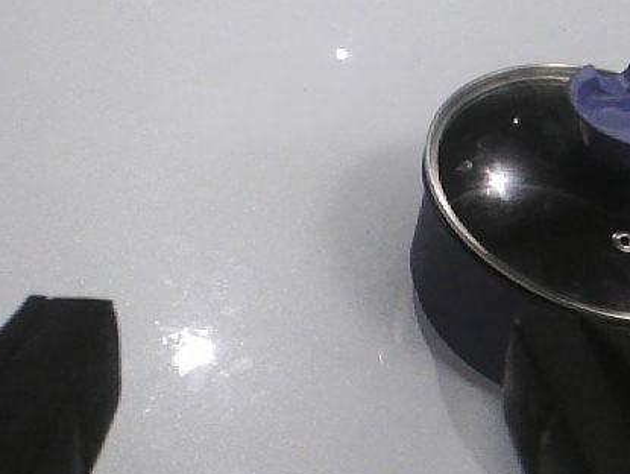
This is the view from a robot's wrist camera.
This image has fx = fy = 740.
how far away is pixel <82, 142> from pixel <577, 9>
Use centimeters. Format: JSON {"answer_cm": 41.8}
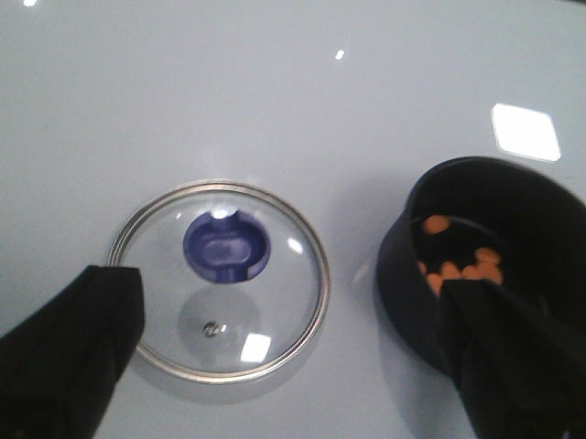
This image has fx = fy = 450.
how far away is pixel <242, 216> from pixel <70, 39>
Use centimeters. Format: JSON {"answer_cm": 29.6}
